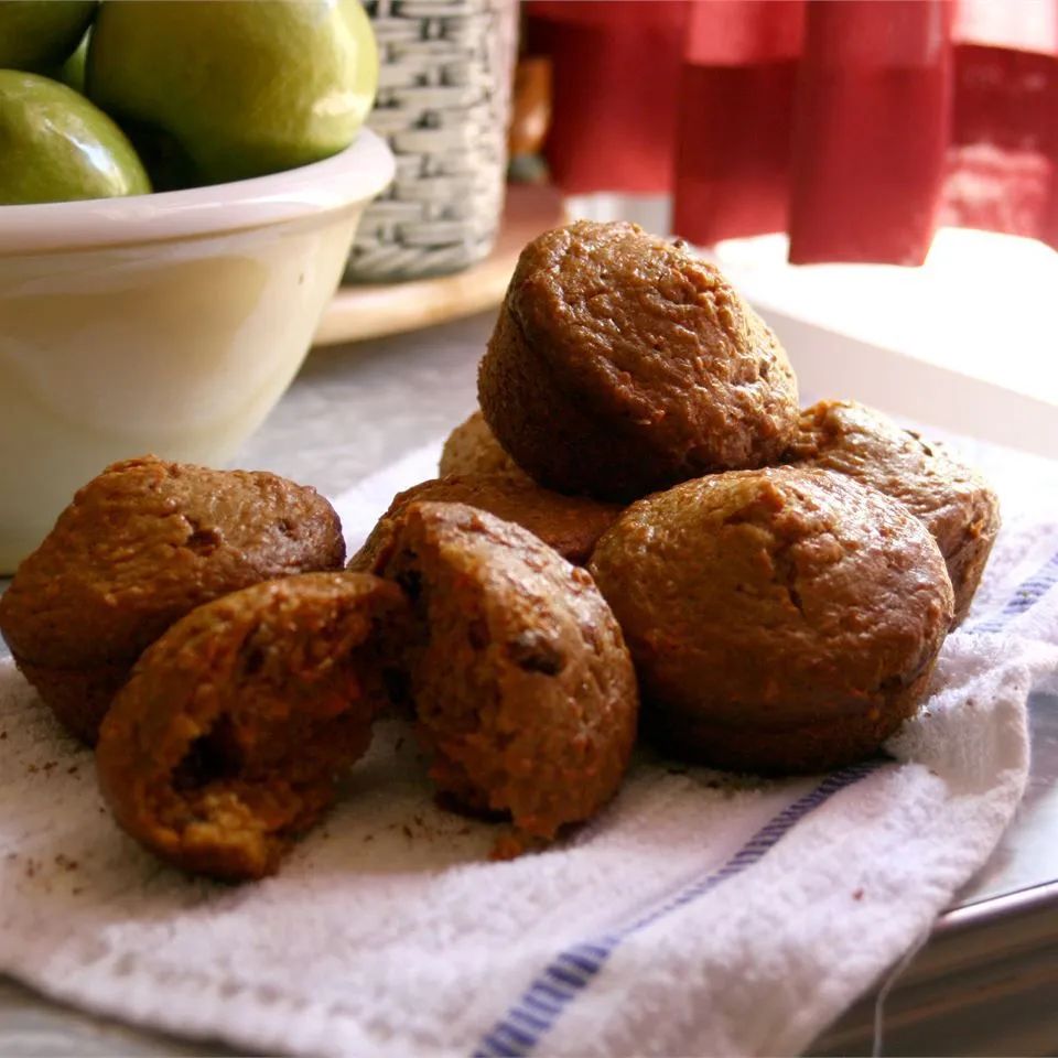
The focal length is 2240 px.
Query: Width across the carrot muffin located at (775, 616), please. Give it in inches. Use a full sentence.
Result: The true width of the carrot muffin located at (775, 616) is 2.7 in.
Query: distance from camera to the carrot muffin located at (775, 616) (inches)? Use a full sentence.
Result: The depth of the carrot muffin located at (775, 616) is 17.1 in.
